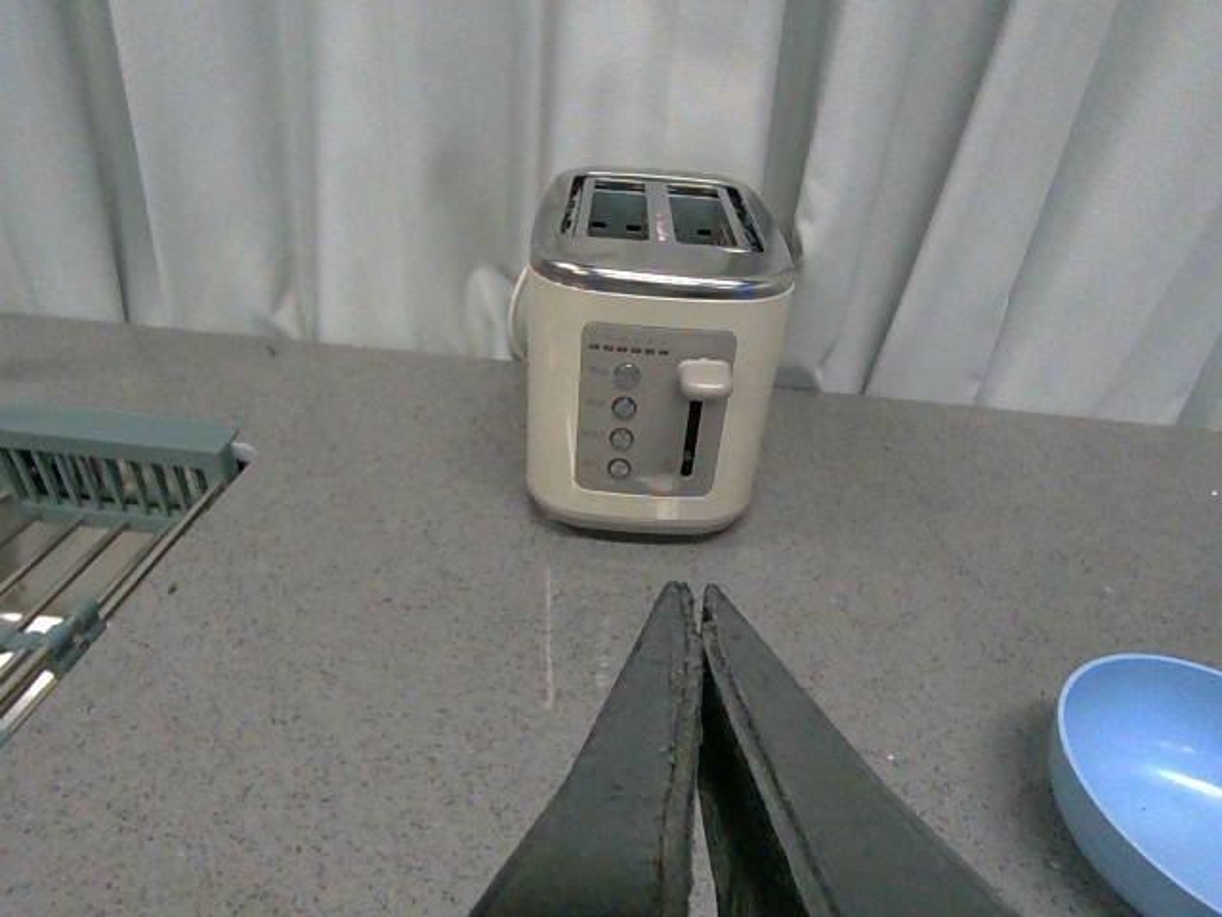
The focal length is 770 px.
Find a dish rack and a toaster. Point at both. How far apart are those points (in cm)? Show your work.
Dish rack: at (104, 488), depth ≈ 60.2 cm
Toaster: at (673, 281), depth ≈ 40.4 cm
Difference across the image ≈ 45.1 cm
Depth difference = 60.2 - 40.4 = 19.8 cm
Straight-line distance = √(difference across the image² + depth difference²) = √(45.1² + 19.8²) = 49.3 cm
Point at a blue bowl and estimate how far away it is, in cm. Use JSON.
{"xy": [1135, 755], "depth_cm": 37.0}
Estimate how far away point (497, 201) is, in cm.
65.3
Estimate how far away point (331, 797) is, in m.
0.339
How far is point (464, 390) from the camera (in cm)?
67.3
